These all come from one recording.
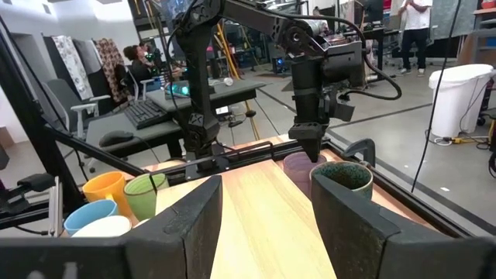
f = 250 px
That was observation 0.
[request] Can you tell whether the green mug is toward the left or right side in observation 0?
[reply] left
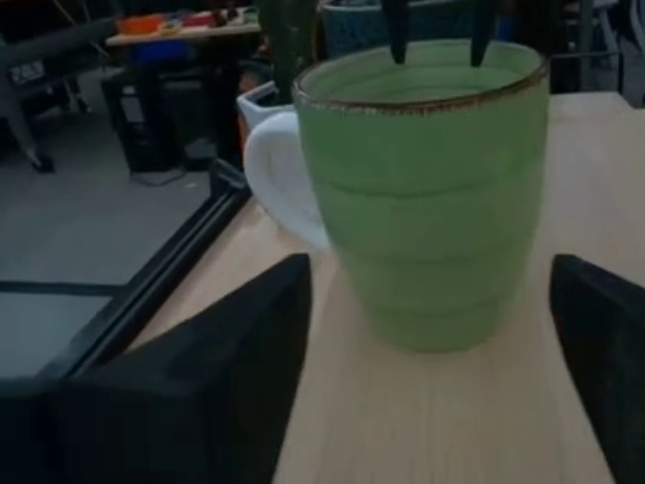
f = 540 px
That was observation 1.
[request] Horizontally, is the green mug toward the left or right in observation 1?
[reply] right
